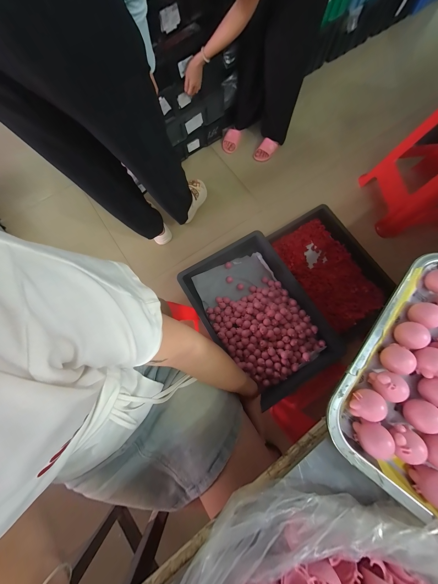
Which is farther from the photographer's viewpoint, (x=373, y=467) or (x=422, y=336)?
(x=422, y=336)

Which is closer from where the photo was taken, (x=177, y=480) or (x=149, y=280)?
(x=177, y=480)

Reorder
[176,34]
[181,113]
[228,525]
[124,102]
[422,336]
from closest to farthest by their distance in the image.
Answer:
[228,525]
[422,336]
[124,102]
[176,34]
[181,113]

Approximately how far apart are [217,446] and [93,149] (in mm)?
844

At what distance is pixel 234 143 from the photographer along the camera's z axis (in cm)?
120.6

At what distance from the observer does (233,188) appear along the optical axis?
1.130 m

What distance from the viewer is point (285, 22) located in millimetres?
819

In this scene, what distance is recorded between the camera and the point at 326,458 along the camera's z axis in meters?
0.213

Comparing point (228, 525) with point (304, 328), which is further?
point (304, 328)

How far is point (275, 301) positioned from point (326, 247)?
18.32 inches

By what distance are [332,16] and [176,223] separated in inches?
57.59

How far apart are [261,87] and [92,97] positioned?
90.6 cm

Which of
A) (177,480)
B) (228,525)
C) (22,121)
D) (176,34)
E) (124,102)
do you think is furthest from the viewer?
(176,34)

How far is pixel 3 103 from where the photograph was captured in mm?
419

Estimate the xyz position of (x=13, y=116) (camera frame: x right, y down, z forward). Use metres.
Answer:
(-0.461, -0.393, 0.452)

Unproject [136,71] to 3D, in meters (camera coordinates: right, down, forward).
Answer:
(-0.210, -0.563, 0.514)

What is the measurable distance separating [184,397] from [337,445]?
0.254m

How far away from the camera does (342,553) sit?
6.50 inches

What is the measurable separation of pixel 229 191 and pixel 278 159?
0.366 metres

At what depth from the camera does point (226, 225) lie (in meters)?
1.115

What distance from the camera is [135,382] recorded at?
33.1 cm

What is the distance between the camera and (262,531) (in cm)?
17.9

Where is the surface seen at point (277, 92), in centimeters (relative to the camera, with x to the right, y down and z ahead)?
(30.2, -102.4, 103.6)
